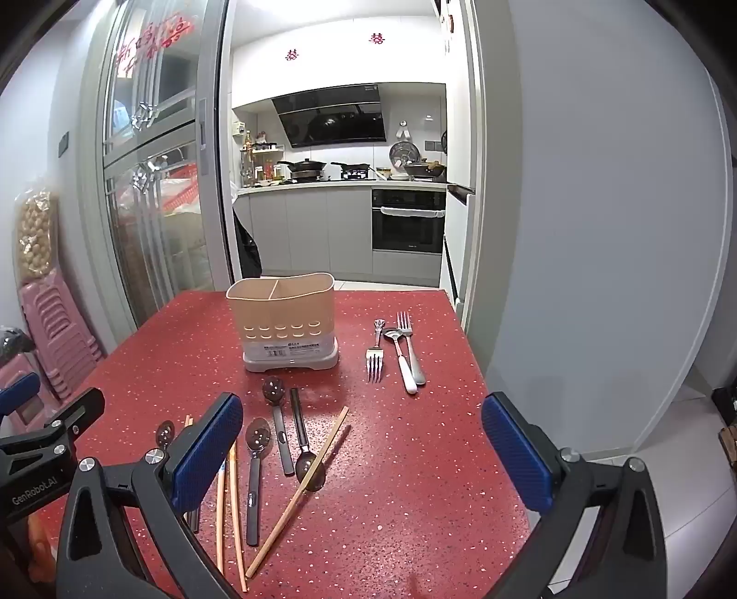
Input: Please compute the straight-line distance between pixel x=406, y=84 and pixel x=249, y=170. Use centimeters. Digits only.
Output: 155.7
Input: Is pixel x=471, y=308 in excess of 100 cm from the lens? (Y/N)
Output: N
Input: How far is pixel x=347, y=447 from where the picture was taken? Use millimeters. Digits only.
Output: 308
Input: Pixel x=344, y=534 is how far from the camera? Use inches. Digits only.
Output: 8.3
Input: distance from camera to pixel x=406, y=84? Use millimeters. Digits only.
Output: 1588
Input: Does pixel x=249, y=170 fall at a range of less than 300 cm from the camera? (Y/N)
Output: Y
